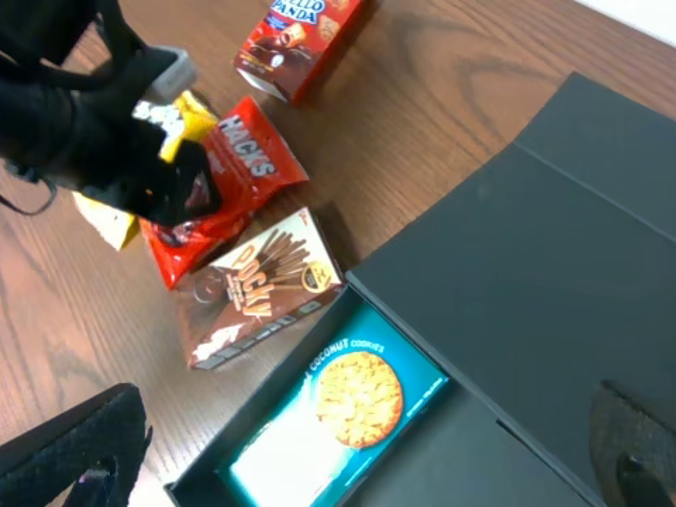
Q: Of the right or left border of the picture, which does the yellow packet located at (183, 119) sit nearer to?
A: left
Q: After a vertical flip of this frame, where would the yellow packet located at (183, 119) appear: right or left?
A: left
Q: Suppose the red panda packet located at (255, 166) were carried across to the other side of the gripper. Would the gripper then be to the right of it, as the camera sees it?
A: no
